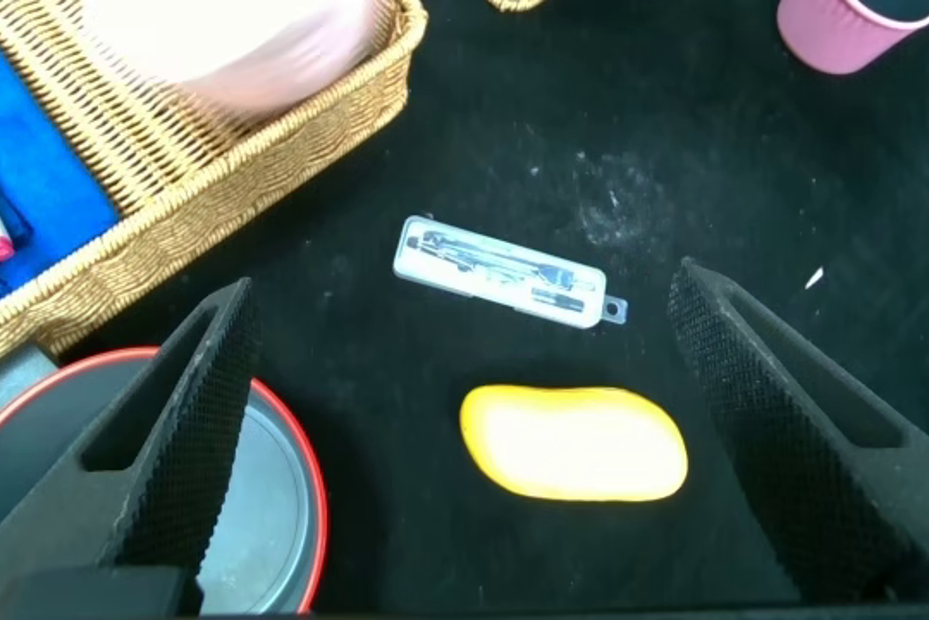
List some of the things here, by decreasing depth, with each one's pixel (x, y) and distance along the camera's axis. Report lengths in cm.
- clear plastic case: [463, 262], 32.4 cm
- yellow mango: [580, 443], 27.2 cm
- pale pink bowl: [250, 57], 23.9 cm

